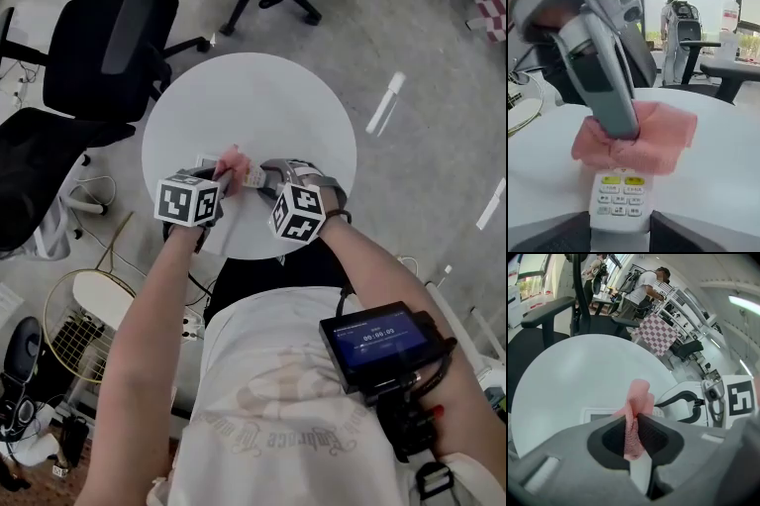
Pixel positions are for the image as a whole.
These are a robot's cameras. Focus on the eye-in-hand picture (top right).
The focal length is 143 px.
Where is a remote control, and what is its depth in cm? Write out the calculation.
Position in the image: (621, 197)
Edge pixels: (591, 198), (651, 204)
Size in pixels = √((651 - 591)² + (204 - 198)²) = 60 px
True size ≈ 4.8 cm
Distance from the camera = focal length × true size / size in pixels = 143 × 4.8 / 60 = 11.4 cm
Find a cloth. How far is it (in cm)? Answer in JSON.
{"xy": [657, 135], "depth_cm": 11.5}
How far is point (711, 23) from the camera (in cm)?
192.1
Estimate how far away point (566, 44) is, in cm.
8.4
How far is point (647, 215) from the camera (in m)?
0.10
